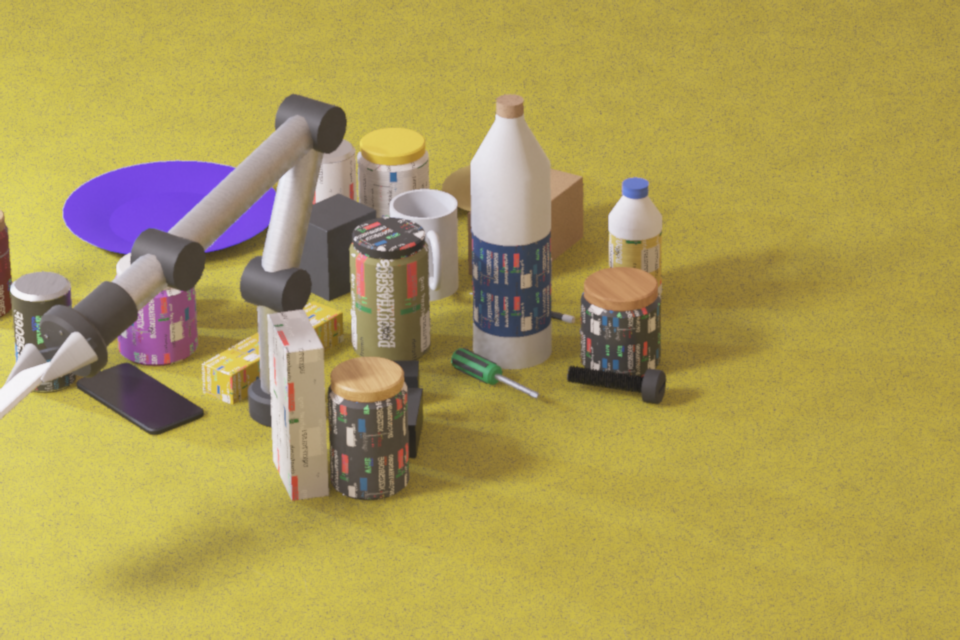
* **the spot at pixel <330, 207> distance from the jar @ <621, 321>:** 42 cm
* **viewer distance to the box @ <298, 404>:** 431 cm
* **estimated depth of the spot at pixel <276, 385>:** 436 cm
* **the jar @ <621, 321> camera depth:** 455 cm
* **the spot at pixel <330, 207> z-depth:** 478 cm
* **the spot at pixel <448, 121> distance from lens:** 520 cm
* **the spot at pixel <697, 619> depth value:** 415 cm
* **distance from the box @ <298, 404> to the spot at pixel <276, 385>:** 6 cm
